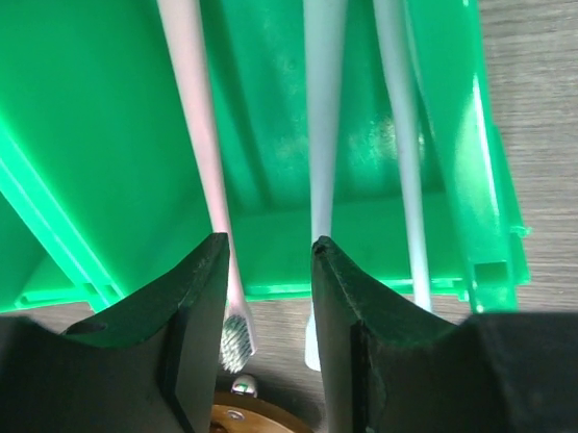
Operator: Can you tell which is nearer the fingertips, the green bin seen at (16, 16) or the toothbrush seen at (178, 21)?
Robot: Between the green bin seen at (16, 16) and the toothbrush seen at (178, 21), the end effector is closest to the toothbrush.
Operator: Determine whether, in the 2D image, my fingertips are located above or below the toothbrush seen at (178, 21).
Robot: In the 2D image, the fingertips are below the toothbrush seen at (178, 21).
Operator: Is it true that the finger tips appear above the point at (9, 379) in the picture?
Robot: Yes.
